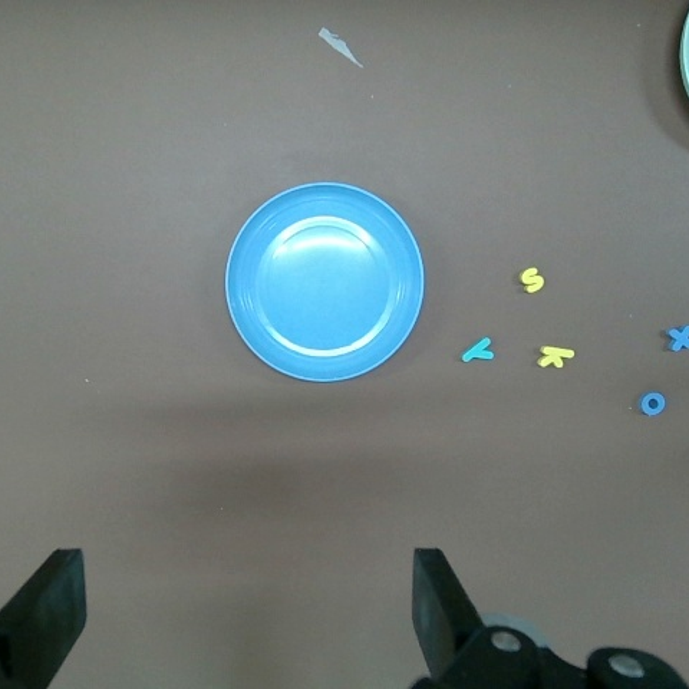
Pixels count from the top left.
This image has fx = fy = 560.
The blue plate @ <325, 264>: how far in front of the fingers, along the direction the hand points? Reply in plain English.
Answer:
The fingertips would draw level with the blue plate @ <325, 264> after a forward move of 41.8 centimeters.
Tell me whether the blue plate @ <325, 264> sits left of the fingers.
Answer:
no
